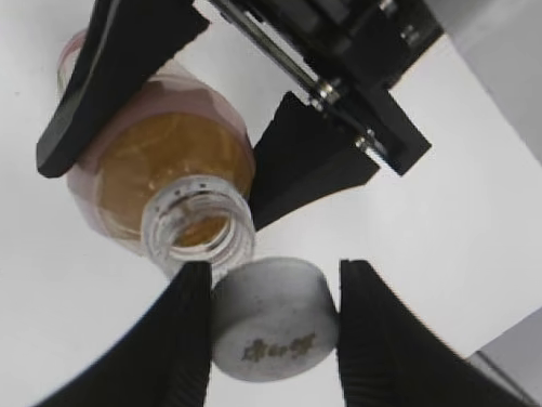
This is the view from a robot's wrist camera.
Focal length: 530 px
Does point column 251, row 265 or point column 454, row 271 sit farther from the camera?
point column 454, row 271

Point column 104, row 110 and the white cap: which one is nearer to the camera?
the white cap

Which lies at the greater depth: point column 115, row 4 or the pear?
not in this picture

